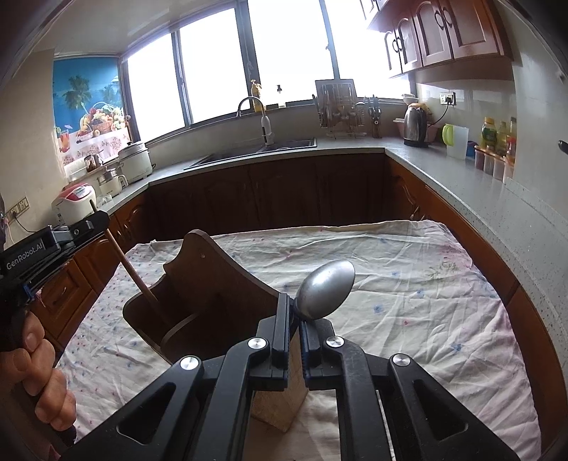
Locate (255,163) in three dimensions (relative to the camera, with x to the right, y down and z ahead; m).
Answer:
(-0.171, -0.413, 1.077)

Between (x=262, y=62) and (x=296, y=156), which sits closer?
(x=296, y=156)

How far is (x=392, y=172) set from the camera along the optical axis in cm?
90.9

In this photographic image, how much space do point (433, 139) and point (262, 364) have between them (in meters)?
1.50

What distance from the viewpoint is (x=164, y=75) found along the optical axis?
4.368ft

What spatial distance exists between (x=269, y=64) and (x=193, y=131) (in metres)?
0.86

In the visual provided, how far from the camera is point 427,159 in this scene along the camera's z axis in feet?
2.32

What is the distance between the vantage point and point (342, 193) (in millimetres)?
1134

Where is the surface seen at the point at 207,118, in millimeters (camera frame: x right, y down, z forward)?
(-715, -1097, 1611)

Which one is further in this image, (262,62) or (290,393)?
(262,62)

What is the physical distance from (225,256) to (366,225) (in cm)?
34.1

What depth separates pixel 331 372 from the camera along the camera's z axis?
0.07m

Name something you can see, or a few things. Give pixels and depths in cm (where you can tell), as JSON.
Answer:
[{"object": "rice cooker", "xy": [75, 202]}, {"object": "kettle", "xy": [415, 124], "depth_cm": 96.2}, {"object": "chopstick", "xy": [135, 273], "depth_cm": 16.1}, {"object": "dark wooden utensil holder", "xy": [213, 284], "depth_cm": 15.0}, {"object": "sink", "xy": [270, 149]}, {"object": "metal spoon", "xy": [325, 289], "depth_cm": 9.4}]

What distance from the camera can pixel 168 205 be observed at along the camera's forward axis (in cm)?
125.5

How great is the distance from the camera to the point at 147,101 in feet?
4.80

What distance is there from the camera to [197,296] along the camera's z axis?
16.9cm

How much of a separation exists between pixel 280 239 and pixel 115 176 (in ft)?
4.56

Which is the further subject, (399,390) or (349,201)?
(349,201)
